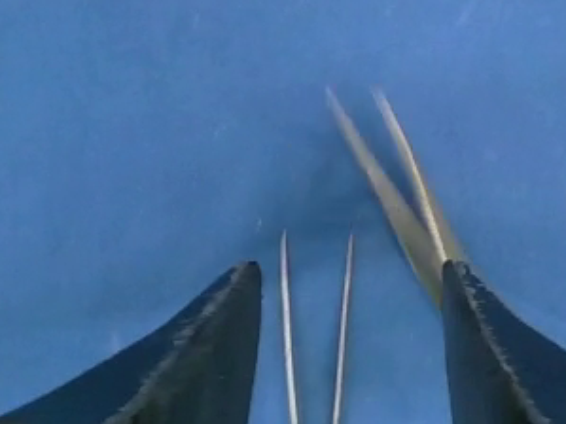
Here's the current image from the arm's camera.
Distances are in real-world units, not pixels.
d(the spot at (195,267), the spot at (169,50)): 2.3 inches
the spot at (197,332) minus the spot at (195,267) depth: -3.7 inches
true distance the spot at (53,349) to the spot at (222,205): 2.4 inches
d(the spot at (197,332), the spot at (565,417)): 2.1 inches
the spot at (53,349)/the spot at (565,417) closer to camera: the spot at (565,417)
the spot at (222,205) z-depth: 7.7 inches
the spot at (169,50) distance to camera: 7.2 inches
